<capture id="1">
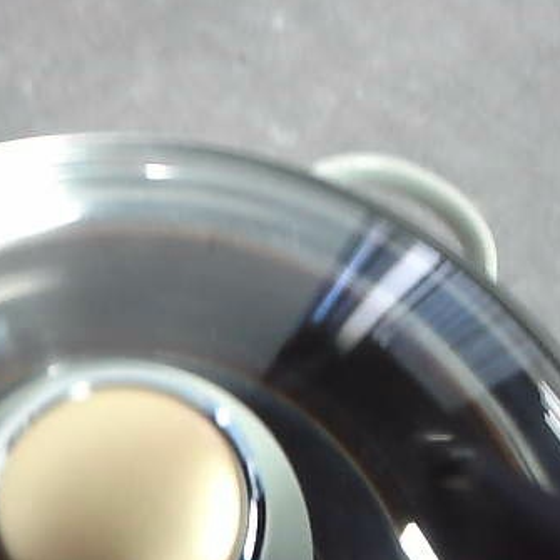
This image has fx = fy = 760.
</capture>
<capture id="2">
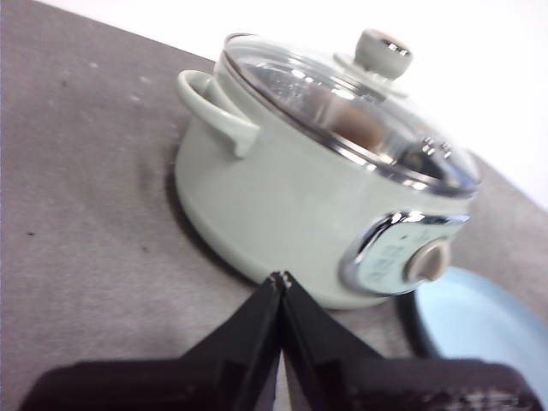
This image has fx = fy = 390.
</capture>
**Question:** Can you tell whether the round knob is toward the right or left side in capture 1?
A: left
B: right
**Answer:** A

